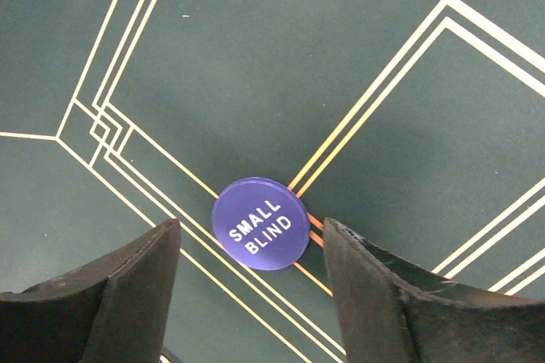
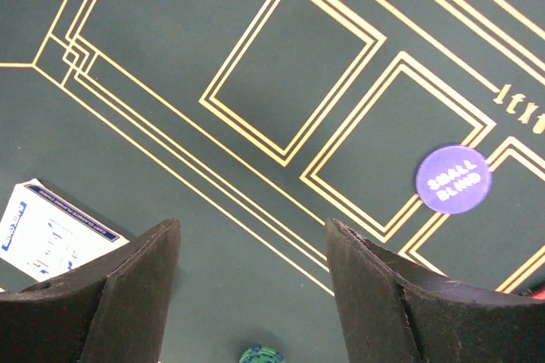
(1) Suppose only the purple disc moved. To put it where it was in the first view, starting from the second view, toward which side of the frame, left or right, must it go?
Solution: left
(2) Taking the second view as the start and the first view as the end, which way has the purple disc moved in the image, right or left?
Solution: left
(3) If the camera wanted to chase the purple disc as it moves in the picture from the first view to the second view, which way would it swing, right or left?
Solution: right
